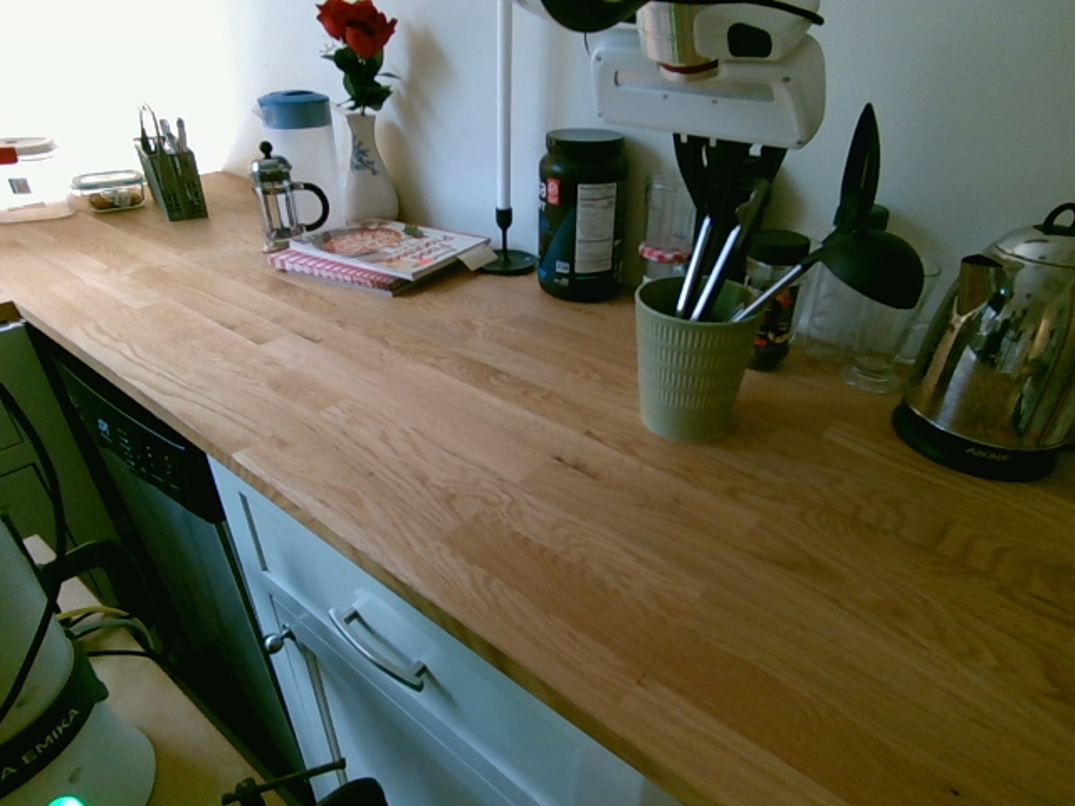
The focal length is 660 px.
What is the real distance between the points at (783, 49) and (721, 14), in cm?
5.0
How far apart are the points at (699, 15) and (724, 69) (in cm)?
4.5
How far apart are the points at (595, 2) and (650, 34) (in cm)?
9.9
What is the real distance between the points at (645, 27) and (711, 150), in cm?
12.3
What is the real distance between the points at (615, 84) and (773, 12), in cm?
15.0
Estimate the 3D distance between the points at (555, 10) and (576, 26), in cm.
1.8
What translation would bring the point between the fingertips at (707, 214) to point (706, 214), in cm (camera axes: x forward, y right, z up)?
-1.4, -0.5, -0.4
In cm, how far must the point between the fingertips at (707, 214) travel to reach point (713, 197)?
3.4
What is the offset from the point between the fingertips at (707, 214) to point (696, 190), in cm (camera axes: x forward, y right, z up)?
-2.8, -1.8, 1.4
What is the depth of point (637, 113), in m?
0.581
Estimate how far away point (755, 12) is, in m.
0.458
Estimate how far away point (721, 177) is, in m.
0.605
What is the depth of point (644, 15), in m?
0.485
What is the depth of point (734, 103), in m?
0.518
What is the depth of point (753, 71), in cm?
48.0
